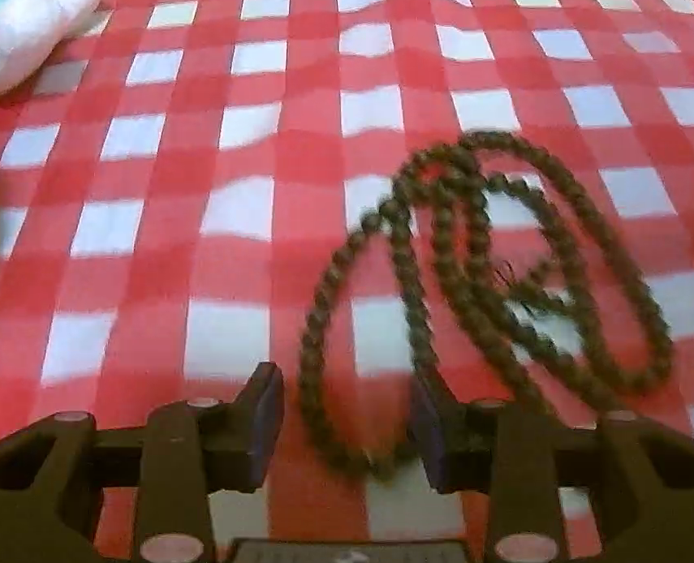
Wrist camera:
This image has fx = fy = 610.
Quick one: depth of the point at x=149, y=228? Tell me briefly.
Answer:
Close to 22.9 cm.
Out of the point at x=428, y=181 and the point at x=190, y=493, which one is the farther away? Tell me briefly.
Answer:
The point at x=428, y=181, I'd say.
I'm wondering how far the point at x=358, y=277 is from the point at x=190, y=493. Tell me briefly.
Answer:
Somewhere around 14.4 cm.
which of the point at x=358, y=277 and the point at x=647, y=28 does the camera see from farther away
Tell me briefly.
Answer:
The point at x=647, y=28 sits farther back.
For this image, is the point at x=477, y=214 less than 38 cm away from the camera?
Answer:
yes
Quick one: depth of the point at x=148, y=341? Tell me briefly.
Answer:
It's 19.9 cm away.
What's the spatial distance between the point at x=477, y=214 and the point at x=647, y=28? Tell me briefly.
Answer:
Straight line: 19.7 cm.
